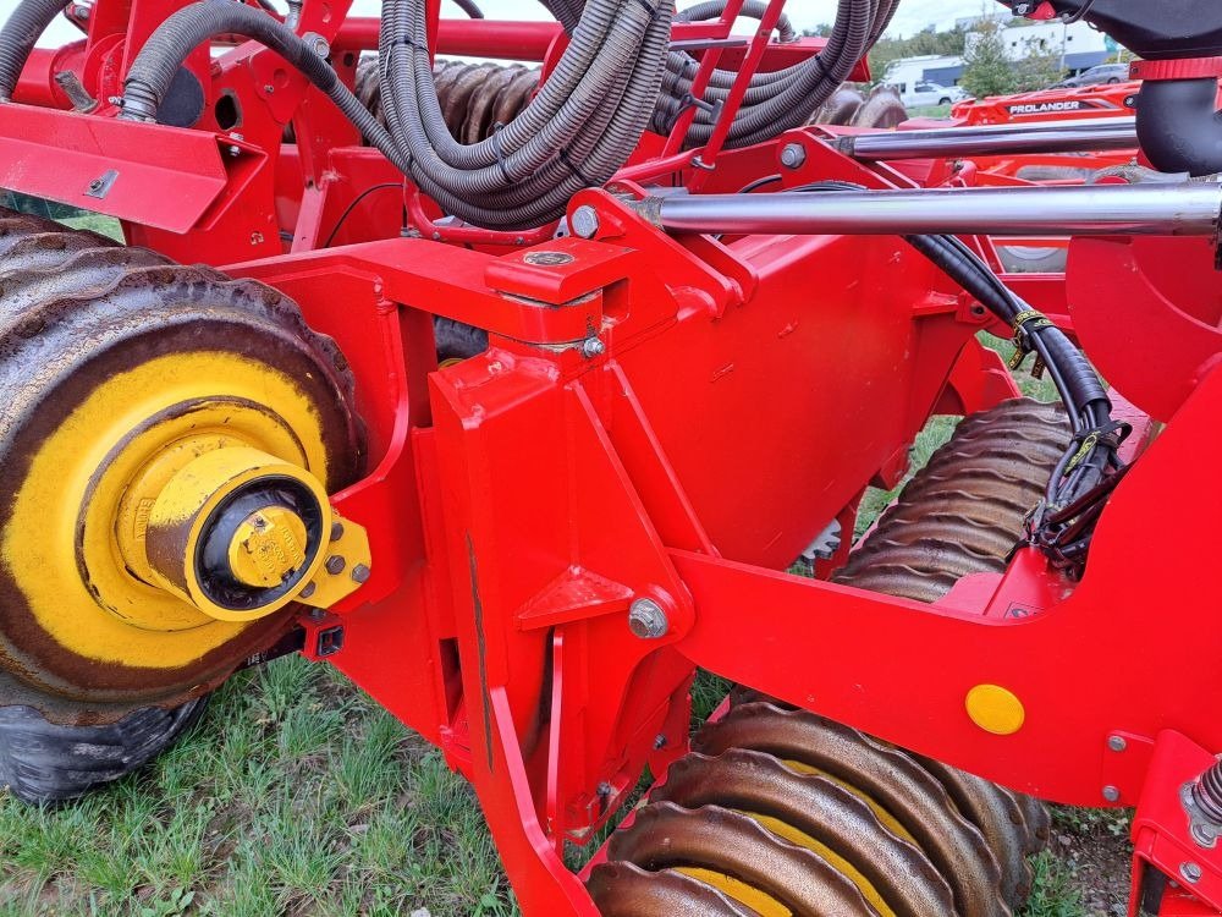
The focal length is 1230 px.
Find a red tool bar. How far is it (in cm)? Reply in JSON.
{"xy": [463, 38], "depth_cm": 312.3}
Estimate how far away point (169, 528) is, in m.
1.612
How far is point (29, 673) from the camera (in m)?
1.626
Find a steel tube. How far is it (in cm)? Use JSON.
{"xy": [996, 139], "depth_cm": 239.3}
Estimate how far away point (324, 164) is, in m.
2.788
